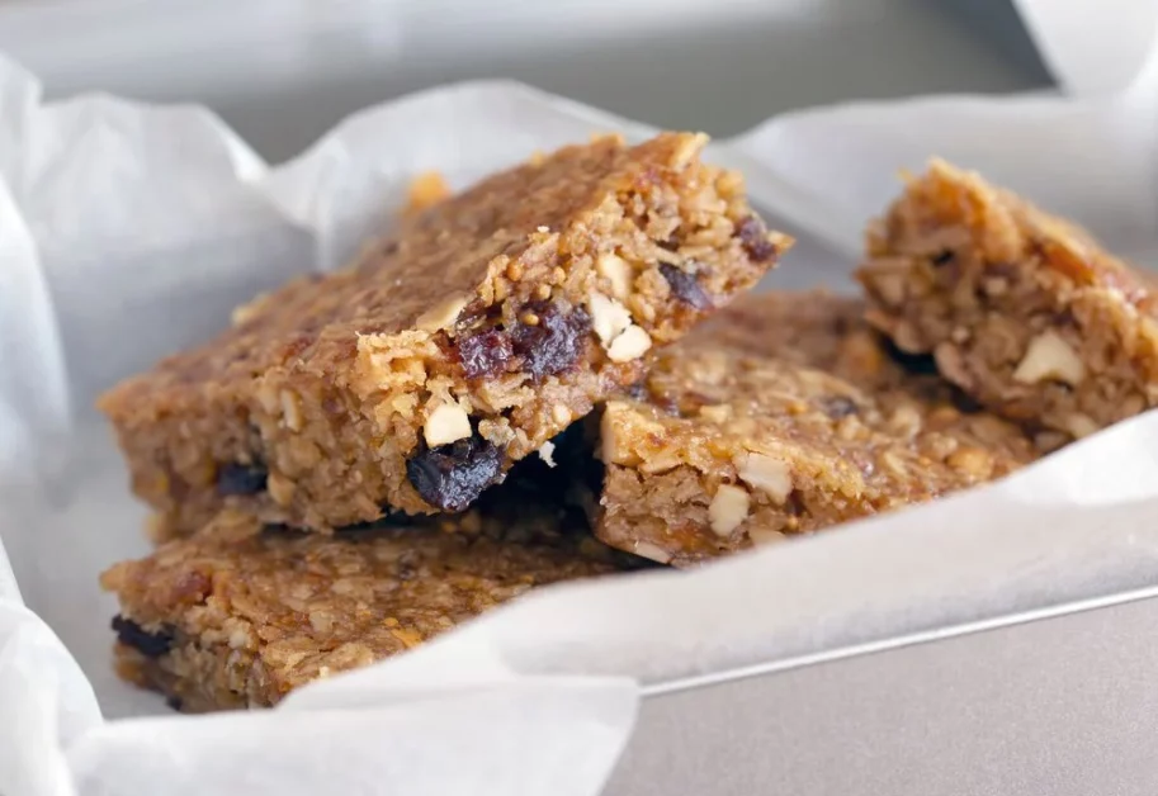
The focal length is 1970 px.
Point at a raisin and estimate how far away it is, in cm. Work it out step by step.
Location: (454, 472)
Edge pixels: (411, 483), (501, 459)
Size in pixels = √((501 - 411)² + (483 - 459)²) = 93 px
True size ≈ 1.1 cm
Distance = focal length · true size / size in pixels = 1970 · 1.1 / 93 = 23.3 cm
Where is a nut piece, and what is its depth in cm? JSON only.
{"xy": [1050, 361], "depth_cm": 25.8}
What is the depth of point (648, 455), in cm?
22.9
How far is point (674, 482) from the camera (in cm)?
23.0
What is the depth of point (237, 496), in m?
0.256
